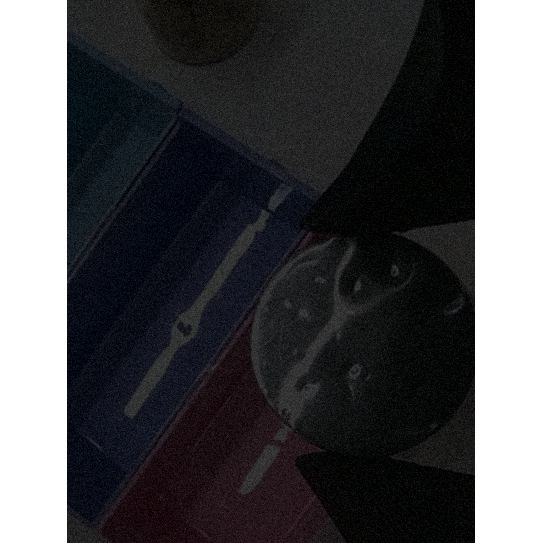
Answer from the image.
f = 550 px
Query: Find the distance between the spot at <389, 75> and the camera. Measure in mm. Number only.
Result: 311
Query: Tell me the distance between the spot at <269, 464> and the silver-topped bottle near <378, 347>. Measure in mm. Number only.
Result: 173
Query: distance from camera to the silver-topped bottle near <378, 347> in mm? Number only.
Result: 130
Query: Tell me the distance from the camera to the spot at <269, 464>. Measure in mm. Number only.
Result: 279
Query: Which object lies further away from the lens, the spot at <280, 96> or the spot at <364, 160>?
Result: spot at <280, 96>
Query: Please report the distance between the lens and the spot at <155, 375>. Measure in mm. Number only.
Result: 295
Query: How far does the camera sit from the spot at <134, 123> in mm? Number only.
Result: 322
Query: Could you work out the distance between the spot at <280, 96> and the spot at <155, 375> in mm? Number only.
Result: 169
